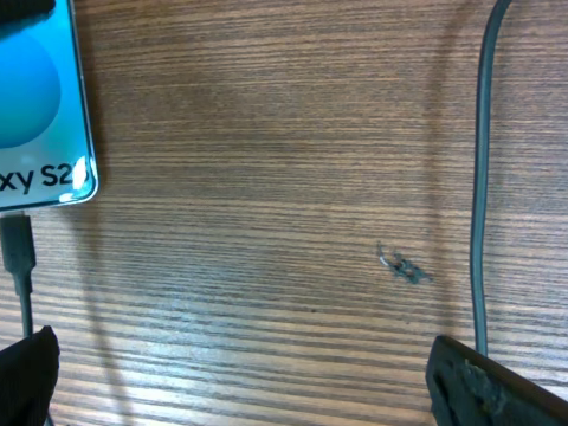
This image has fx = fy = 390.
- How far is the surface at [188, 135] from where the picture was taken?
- 16.0 cm from the camera.
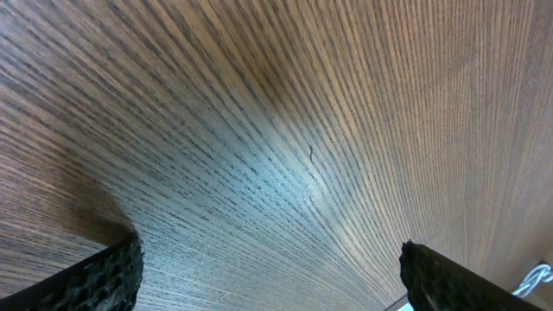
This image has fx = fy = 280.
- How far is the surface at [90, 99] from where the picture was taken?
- 6.7 cm from the camera.
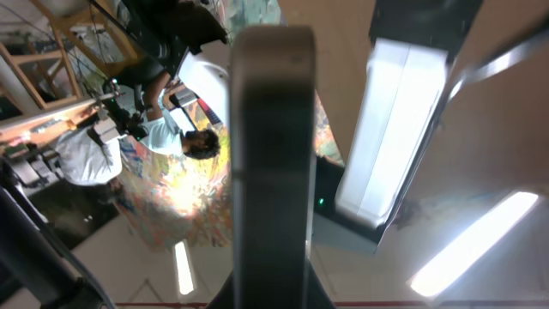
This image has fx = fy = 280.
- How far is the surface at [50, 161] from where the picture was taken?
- 170.1 cm from the camera.
